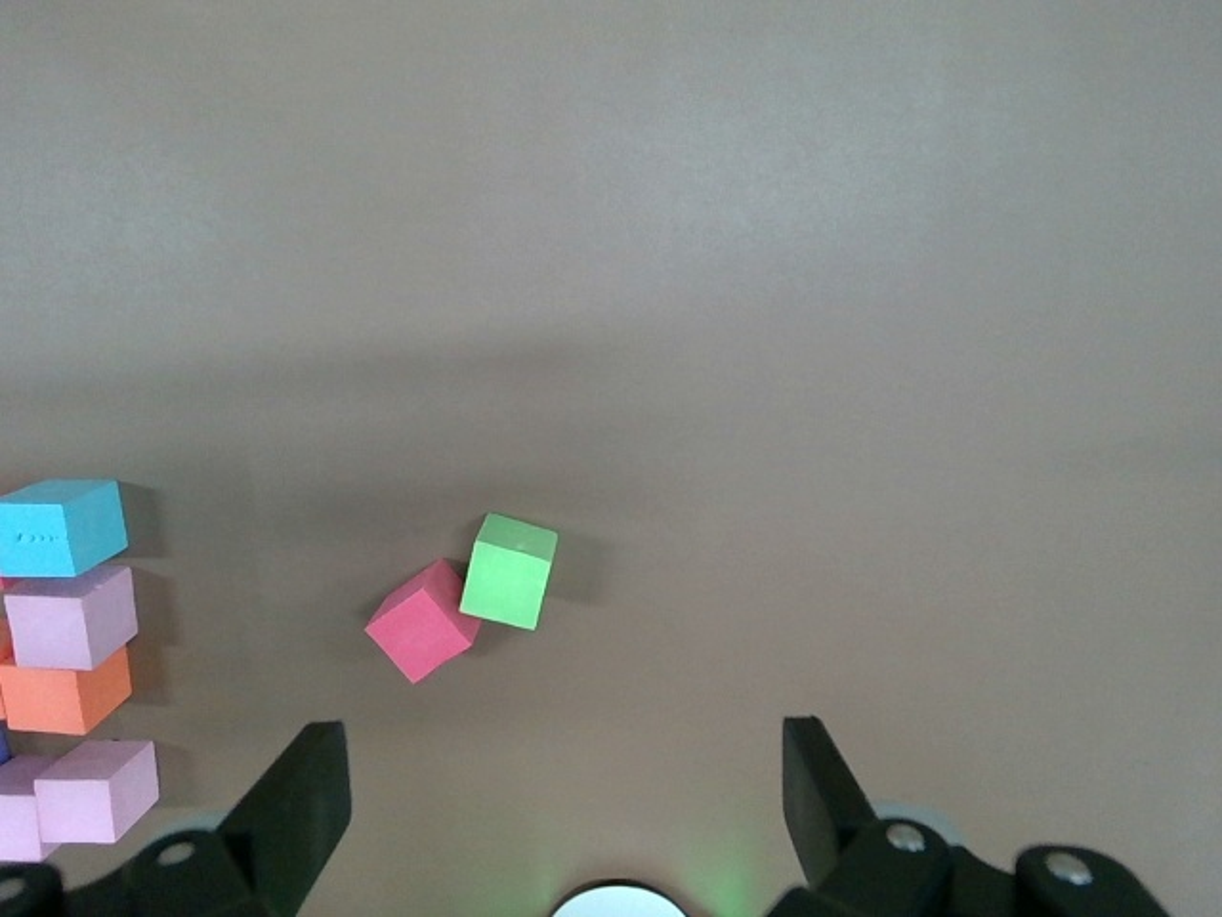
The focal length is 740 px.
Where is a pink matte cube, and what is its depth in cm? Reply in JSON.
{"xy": [422, 629], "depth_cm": 56.2}
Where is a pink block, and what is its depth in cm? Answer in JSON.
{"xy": [73, 621], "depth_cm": 56.3}
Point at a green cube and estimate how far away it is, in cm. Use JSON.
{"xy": [510, 558], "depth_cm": 54.5}
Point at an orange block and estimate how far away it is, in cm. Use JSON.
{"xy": [65, 702], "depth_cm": 58.2}
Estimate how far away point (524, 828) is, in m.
0.679
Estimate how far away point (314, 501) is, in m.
0.599
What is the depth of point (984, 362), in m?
0.559
